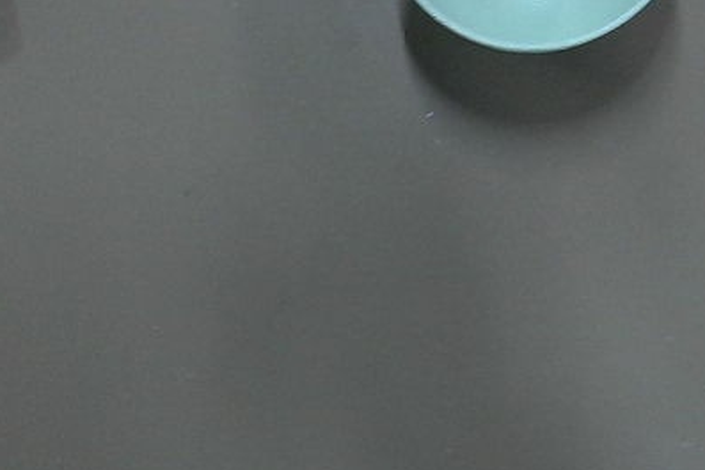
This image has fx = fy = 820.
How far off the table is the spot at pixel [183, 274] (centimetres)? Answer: 0
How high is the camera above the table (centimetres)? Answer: 40
